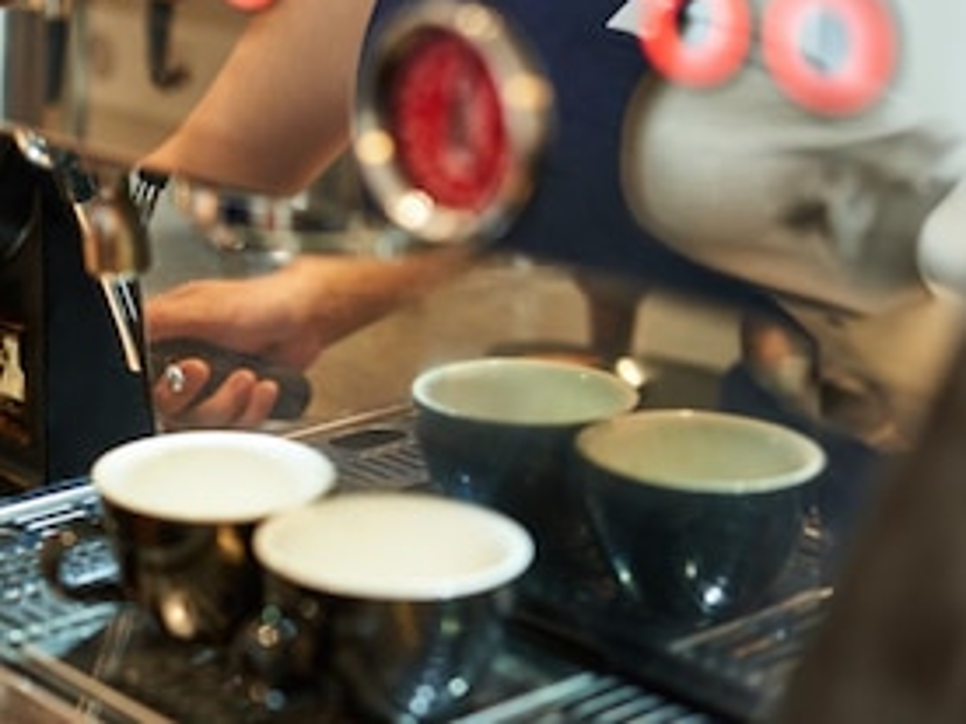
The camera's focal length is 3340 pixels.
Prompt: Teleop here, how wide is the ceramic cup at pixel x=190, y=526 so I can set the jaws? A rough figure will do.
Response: 10 centimeters

